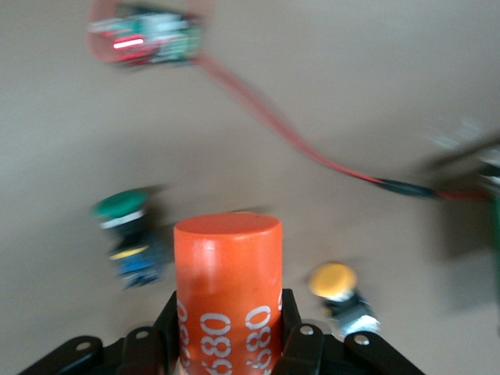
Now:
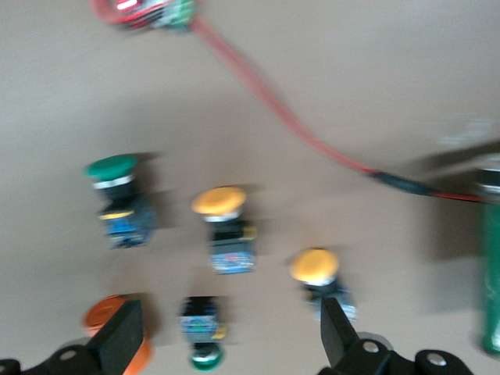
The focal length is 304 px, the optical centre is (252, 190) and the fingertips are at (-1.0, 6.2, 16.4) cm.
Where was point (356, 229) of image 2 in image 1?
[369, 238]
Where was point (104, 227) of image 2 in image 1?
[116, 267]
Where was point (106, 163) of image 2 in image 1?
[114, 201]
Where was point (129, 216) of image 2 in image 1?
[141, 252]
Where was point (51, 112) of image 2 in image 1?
[56, 154]
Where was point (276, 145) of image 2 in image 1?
[285, 165]
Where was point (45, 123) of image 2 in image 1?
[50, 165]
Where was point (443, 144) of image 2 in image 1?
[441, 144]
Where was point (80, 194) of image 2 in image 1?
[89, 236]
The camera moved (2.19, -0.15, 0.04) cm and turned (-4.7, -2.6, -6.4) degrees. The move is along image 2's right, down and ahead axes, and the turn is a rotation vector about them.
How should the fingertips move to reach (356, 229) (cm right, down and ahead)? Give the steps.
Same point in image 1: (369, 238)
Lens distortion: small
With the camera's turn undone = (369, 238) rotated by (4.7, 2.6, 6.4) degrees = (379, 227)
Parallax in x = 379 - 356 = 23 px
Pixels from centre = 379 - 252 = 127 px
Depth = (focal length * move right - pixels from centre * move ahead) / parallax = (304 * 2.19 - 127 * 0.04) / 23 = (665.76 - 5.08) / 23 = 660.68 / 23 = 28.7 cm
Right of the camera = (x - centre x) * depth / focal length = (356 - 252) * 28.7 / 304 = 9.8 cm
Down from the camera = (y - centre y) * depth / focal length = (229 - 190) * 28.7 / 304 = 3.7 cm
Offset = (right, down, depth) - fingertips = (9.8, 3.7, 28.7) - (-1.0, 6.2, 16.4) = (10.8, -2.5, 12.3) cm
Would closing now pinch that exact spot? no
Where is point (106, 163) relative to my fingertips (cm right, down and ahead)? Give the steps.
Same point in image 1: (114, 201)
Lens distortion: small
With the camera's turn undone = (114, 201) rotated by (4.7, 2.6, 6.4) degrees = (131, 162)
Parallax in x = 131 - 106 = 25 px
Pixels from centre = 131 - 252 = -121 px
Depth = (focal length * move right - pixels from centre * move ahead) / parallax = (304 * 2.19 - (-121) * 0.04) / 25 = (665.76 - (-4.84)) / 25 = 670.6 / 25 = 26.8 cm
Right of the camera = (x - centre x) * depth / focal length = (106 - 252) * 26.8 / 304 = -12.9 cm
Down from the camera = (y - centre y) * depth / focal length = (163 - 190) * 26.8 / 304 = -2.4 cm
Offset = (right, down, depth) - fingertips = (-12.9, -2.4, 26.8) - (-1.0, 6.2, 16.4) = (-11.9, -8.6, 10.4) cm
Would closing now pinch that exact spot? no
